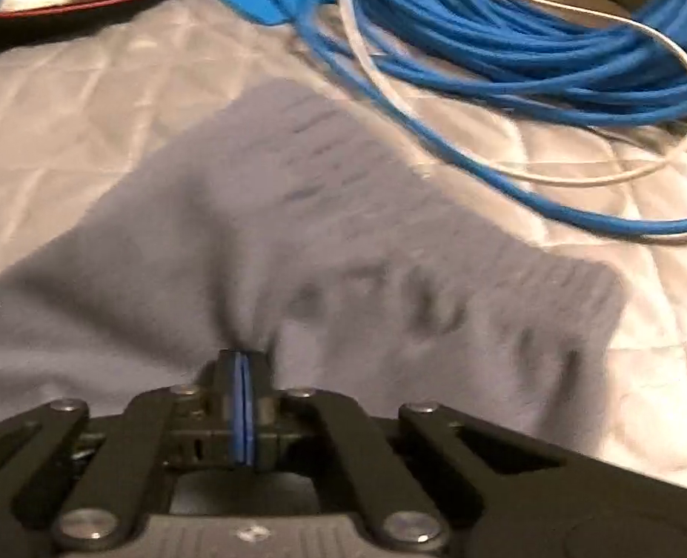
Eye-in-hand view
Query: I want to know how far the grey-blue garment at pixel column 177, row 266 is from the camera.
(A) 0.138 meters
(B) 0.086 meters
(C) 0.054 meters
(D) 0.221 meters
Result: A
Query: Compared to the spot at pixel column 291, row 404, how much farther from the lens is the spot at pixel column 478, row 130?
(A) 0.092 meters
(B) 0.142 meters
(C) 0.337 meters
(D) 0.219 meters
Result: B
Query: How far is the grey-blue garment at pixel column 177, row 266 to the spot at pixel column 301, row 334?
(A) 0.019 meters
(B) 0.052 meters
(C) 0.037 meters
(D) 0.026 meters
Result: C
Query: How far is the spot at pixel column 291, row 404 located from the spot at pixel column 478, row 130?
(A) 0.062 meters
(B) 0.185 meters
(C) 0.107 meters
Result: B
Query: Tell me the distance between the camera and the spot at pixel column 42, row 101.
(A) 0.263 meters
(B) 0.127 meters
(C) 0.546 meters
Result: A
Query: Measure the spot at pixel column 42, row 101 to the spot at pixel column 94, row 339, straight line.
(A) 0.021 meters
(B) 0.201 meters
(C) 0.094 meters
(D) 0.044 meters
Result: B
